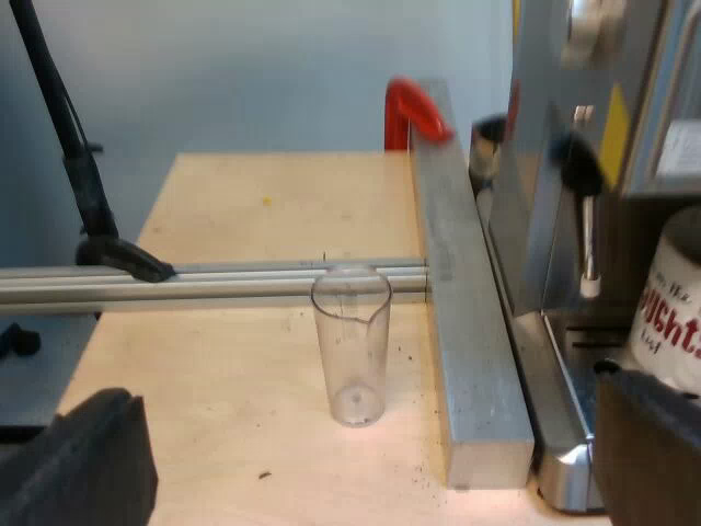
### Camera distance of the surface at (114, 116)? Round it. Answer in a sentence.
The surface at (114, 116) sits about 122 centimeters away.

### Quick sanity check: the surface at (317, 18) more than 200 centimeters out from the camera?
Nope.

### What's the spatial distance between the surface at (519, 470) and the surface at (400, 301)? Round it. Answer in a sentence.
They're about 19 centimeters apart.

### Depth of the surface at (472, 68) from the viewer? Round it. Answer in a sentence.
It's 119 centimeters away.

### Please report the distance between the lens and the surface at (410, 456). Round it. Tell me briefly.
45 centimeters.

